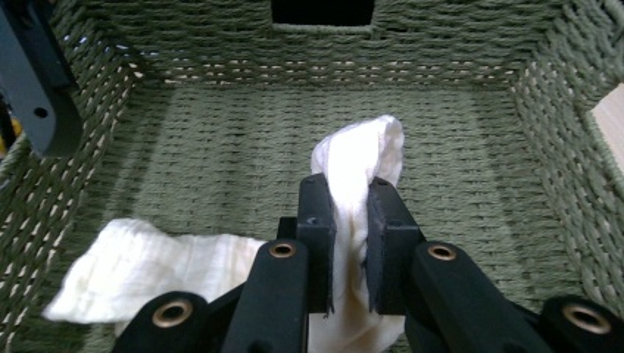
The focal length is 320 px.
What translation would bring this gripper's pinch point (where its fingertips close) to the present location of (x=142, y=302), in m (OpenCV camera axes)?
(-0.110, 0.068, 0.076)

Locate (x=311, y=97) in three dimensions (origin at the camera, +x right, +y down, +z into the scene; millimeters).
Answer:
(0, -77, 314)

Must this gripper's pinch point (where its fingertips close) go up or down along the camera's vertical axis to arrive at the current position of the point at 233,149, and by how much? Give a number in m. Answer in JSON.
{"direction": "up", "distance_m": 0.030}

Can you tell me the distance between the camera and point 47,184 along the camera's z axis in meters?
0.221

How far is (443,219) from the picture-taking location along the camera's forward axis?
0.251 m

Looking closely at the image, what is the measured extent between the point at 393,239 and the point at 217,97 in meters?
0.281

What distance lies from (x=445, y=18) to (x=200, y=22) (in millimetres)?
197

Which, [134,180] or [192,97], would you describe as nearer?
[134,180]

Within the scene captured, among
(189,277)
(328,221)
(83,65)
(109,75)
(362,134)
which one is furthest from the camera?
(109,75)

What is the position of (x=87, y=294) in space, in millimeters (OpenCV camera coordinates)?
(-133, 71, 188)

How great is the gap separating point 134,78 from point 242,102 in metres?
0.107

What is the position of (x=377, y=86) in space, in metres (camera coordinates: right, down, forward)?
(0.066, -0.090, 0.320)

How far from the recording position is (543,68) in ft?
0.871

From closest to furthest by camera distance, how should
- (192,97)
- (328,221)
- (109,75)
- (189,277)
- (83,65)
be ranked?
1. (328,221)
2. (189,277)
3. (83,65)
4. (109,75)
5. (192,97)

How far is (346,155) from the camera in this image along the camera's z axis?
97mm

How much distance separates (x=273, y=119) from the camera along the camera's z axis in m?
0.300

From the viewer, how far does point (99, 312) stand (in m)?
0.184

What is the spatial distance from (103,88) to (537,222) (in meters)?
0.372

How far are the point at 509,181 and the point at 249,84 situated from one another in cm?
25.4

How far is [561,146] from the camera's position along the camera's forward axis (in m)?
0.244

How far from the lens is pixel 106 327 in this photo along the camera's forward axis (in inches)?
8.33

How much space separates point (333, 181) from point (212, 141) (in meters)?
0.217

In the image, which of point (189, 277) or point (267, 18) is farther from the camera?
point (267, 18)

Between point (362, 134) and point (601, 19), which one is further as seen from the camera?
point (601, 19)

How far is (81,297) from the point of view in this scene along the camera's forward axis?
18.7 cm

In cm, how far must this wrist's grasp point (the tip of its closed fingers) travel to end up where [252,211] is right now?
15.2

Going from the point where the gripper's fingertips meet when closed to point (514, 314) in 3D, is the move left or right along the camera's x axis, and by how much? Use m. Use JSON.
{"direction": "right", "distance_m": 0.024}
